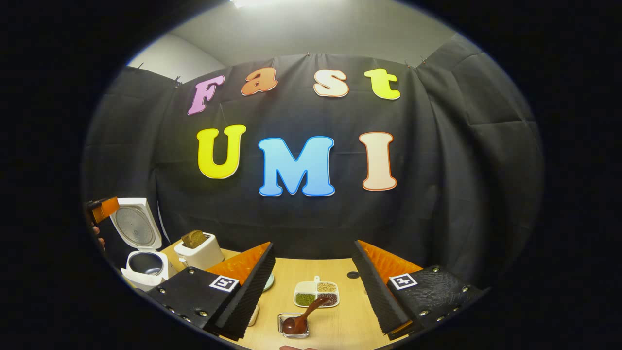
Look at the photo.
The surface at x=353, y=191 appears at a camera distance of 64.0 centimetres.
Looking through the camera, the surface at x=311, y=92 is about 66.9 centimetres away.
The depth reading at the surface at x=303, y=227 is 64.9 centimetres.
